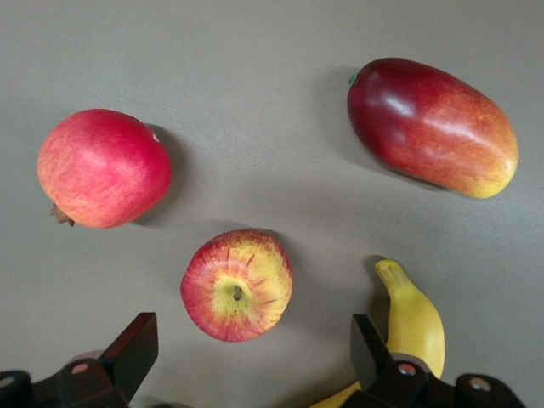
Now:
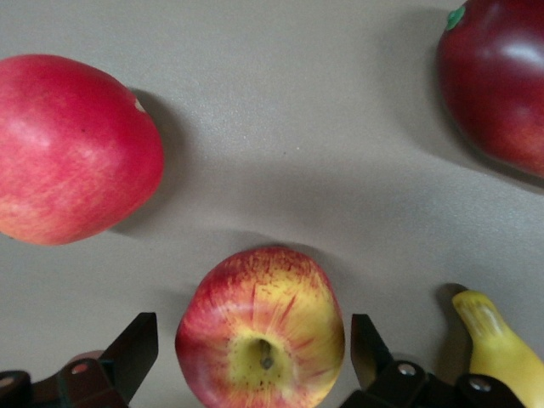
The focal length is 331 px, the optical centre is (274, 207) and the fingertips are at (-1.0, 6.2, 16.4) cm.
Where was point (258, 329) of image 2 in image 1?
[232, 275]
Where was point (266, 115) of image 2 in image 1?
[241, 140]
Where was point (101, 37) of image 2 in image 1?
[128, 90]
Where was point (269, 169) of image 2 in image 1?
[244, 177]
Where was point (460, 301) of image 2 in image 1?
[378, 266]
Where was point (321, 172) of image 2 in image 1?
[280, 179]
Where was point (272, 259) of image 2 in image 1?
[242, 235]
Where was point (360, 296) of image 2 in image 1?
[312, 266]
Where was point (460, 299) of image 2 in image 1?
[378, 265]
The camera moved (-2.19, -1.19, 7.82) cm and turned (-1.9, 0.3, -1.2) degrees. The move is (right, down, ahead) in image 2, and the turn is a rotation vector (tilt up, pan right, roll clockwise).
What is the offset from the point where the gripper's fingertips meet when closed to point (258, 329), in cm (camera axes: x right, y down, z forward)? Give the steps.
Same point in image 1: (232, 275)
Lens distortion: small
Without the rotation = (232, 275) rotated by (1.9, -0.3, 1.2) degrees = (229, 263)
Shift in y = 263 − 329 = -66 px
Pixels from centre = 263 − 207 = 56 px
Depth = (focal length × move down − pixels from centre × move ahead) ÷ shift = (331 × (-1.19) − 56 × 7.82) ÷ (-66) = (-393.89 − 437.92) ÷ (-66) = -831.81 ÷ (-66) = 12.6 cm
Right of the camera = (x − centre x) × depth ÷ focal length = (258 − 274) × 12.6 ÷ 331 = -0.6 cm
Down from the camera = (y − centre y) × depth ÷ focal length = (329 − 207) × 12.6 ÷ 331 = 4.6 cm
From the fingertips = (right, down, depth) − fingertips = (-0.6, 4.6, 12.6) − (-1.0, 6.2, 16.4) = (0.4, -1.6, -3.8) cm
Between the fingers? no
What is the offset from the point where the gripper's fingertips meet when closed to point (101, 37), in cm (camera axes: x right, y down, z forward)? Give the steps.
Same point in image 1: (128, 90)
Lens distortion: small
Without the rotation = (128, 90) rotated by (1.9, -0.3, 1.2) degrees = (127, 74)
Shift in y = 74 − 37 = 37 px
Pixels from centre = 74 − 207 = -133 px
Depth = (focal length × move down − pixels from centre × move ahead) ÷ shift = (331 × (-1.19) − (-133) × 7.82) ÷ 37 = (-393.89 − (-1040.06)) ÷ 37 = 646.17 ÷ 37 = 17.5 cm
Right of the camera ≈ -9.3 cm
Down from the camera ≈ -9.1 cm
From the fingertips = (right, down, depth) − fingertips = (-9.3, -9.1, 17.5) − (-1.0, 6.2, 16.4) = (-8.3, -15.3, 1.1) cm
Between the fingers? no
